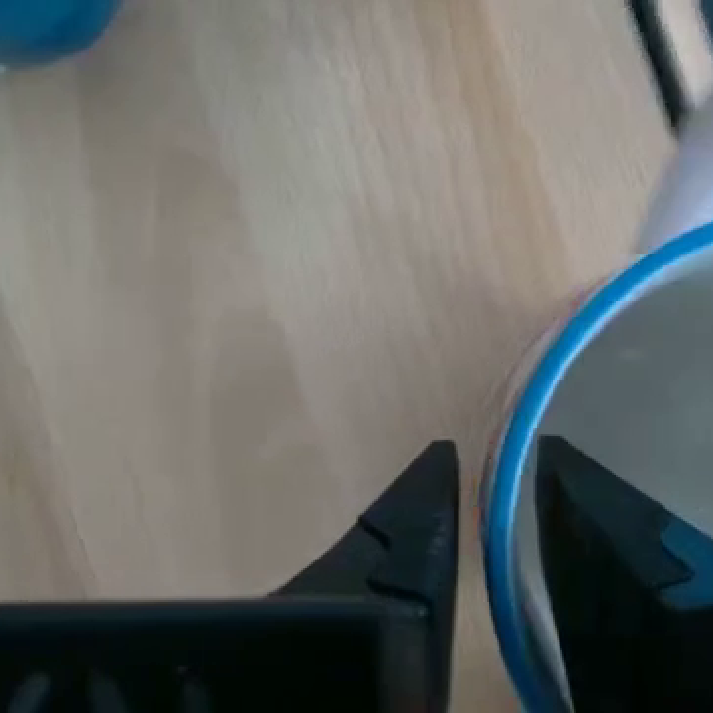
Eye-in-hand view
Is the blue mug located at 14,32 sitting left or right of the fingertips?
left

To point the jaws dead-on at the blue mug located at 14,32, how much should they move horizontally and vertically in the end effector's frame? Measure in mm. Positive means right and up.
-110, 74

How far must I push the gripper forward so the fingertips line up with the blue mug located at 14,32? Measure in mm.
70

